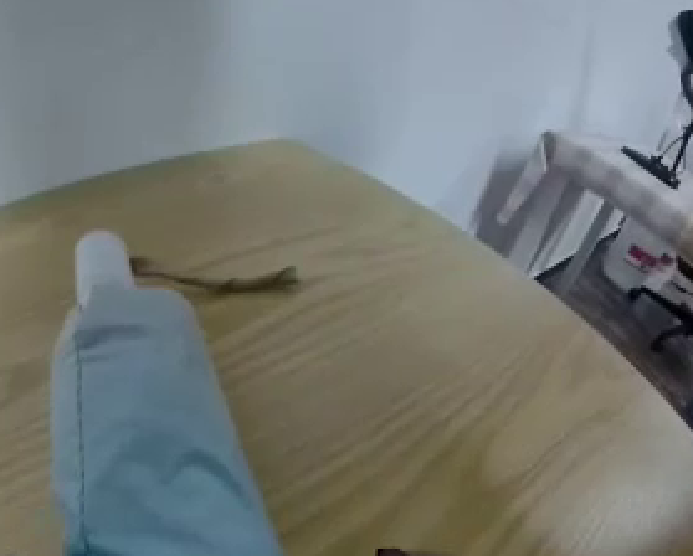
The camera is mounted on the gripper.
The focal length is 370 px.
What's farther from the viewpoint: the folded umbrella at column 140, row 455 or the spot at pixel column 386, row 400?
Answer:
The spot at pixel column 386, row 400, I'd say.
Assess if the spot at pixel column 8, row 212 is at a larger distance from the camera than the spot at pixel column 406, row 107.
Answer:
no
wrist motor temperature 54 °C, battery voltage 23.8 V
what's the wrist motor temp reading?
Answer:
The wrist motor temperature reads 54 °C.
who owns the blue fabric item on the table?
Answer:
I can't tell who owns it from the photo.
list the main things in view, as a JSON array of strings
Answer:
["wooden tabletop", "light blue fabric-covered object with white end", "brown cord", "table with cloth", "black stand", "white container with red marking", "pale wall"]
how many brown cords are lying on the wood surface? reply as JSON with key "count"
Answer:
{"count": 1}
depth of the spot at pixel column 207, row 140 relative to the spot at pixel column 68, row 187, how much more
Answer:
10 cm.
